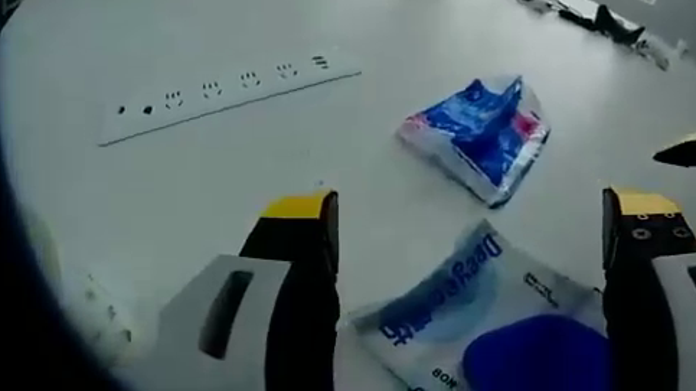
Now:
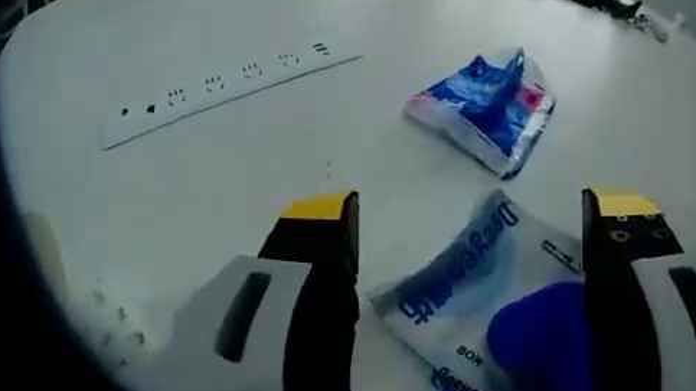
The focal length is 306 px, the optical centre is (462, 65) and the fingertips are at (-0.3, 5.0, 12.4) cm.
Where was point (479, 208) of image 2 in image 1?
[464, 238]
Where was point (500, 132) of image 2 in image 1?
[491, 161]
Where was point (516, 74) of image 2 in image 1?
[512, 101]
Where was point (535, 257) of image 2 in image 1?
[516, 289]
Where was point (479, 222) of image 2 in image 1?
[463, 253]
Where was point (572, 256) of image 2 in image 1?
[552, 288]
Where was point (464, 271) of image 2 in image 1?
[445, 299]
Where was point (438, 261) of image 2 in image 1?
[420, 287]
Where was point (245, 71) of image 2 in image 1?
[243, 79]
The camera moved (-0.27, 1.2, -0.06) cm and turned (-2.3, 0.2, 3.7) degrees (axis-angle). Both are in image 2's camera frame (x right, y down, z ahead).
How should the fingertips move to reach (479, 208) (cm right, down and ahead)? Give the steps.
Same point in image 1: (464, 238)
Lens distortion: too large to triangulate
Estimated depth ~ 16.3 cm
Right of the camera ~ 1.0 cm
Down from the camera ~ 8.2 cm
Offset = (right, down, depth) - fingertips = (1.0, 8.2, 16.3) - (-0.3, 5.0, 12.4) = (1.3, 3.2, 3.9) cm
Between the fingers? no
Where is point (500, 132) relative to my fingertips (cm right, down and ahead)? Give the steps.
Same point in image 1: (491, 161)
Lens distortion: too large to triangulate
Estimated depth ~ 25.3 cm
Right of the camera ~ 3.3 cm
Down from the camera ~ 5.6 cm
Offset = (right, down, depth) - fingertips = (3.3, 5.6, 25.3) - (-0.3, 5.0, 12.4) = (3.6, 0.6, 12.9) cm
Between the fingers? no
